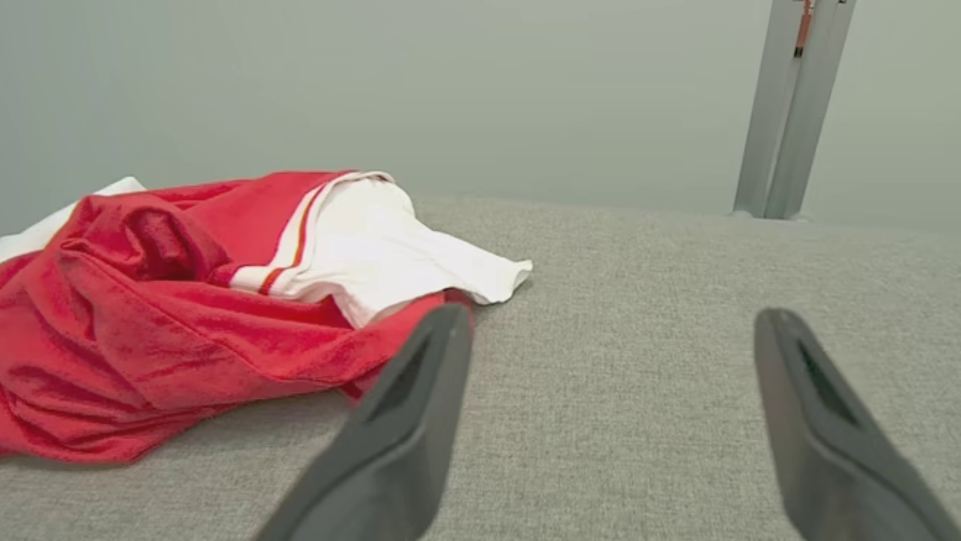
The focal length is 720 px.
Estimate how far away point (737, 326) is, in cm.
34.3
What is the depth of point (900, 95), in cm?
72.4
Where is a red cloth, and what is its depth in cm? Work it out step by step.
Location: (98, 347)
Edges: (98, 195), (172, 434)
Size in pixels = sqrt((172 - 98)^2 + (434 - 195)^2) = 250 px
True size: about 9.0 cm
Depth = focal length * true size / size in pixels = 720 * 9.0 / 250 = 25.9 cm
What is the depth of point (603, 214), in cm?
45.5
